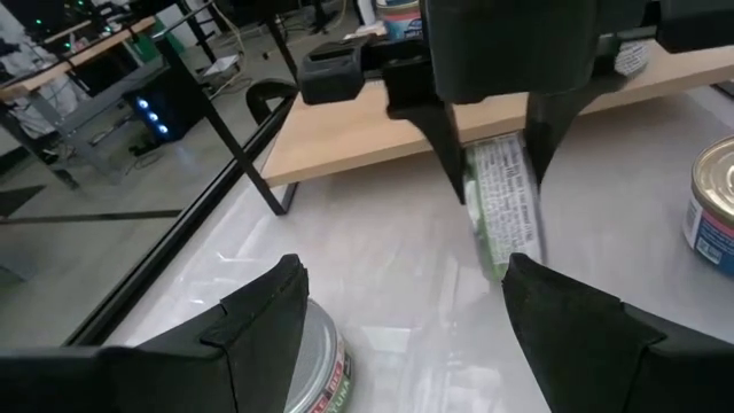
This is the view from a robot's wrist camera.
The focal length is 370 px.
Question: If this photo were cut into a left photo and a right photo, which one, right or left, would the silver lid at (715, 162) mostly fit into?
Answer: right

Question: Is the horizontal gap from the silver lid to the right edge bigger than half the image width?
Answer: no

